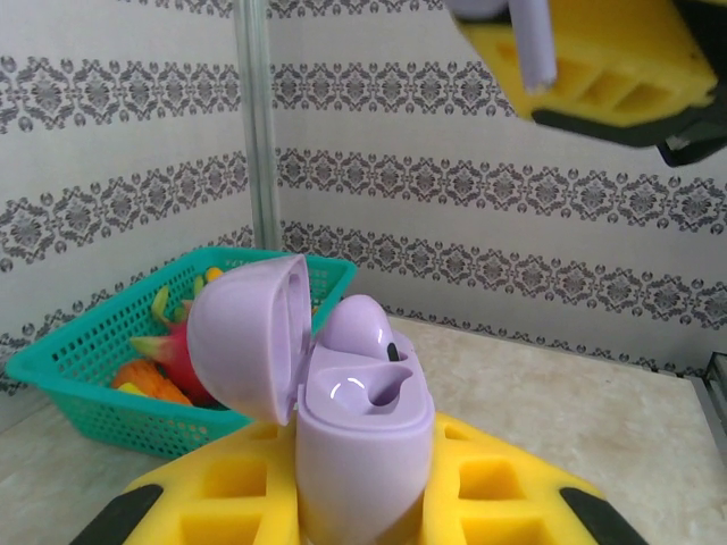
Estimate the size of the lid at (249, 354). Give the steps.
Physical span ≈ 2.4 cm
Edge pixels: (249, 265), (249, 416)
Apparent span = 416 - 265 = 151 px
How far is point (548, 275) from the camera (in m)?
0.67
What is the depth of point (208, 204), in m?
0.72
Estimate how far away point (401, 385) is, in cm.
7.0
